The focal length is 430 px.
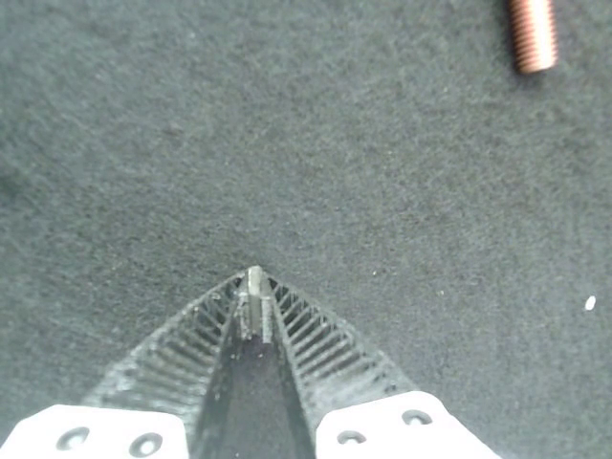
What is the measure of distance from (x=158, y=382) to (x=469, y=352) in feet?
0.378

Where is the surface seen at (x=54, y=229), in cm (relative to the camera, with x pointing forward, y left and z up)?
(13.8, 7.6, -0.2)

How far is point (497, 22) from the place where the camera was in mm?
142

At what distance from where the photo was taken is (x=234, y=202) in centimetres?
14.1

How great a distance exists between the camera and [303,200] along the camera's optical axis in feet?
0.469

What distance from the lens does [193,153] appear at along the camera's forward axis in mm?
138

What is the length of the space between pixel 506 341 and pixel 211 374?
116 millimetres

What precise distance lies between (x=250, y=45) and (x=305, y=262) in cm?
7.2

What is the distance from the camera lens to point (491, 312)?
15.7cm

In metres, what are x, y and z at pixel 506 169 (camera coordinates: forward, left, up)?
(0.149, -0.071, 0.018)

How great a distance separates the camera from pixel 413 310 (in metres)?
0.153

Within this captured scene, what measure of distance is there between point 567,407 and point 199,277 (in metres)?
0.146

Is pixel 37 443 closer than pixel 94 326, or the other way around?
pixel 37 443

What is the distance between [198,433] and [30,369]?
93mm

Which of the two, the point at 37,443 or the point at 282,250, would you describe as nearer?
the point at 37,443

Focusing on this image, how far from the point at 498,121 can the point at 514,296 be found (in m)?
0.062

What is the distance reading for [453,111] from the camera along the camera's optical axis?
14.5 cm

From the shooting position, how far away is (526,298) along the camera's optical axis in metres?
0.157

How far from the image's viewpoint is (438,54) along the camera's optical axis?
142 millimetres

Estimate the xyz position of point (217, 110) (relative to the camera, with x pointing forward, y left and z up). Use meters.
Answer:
(0.137, 0.025, 0.035)
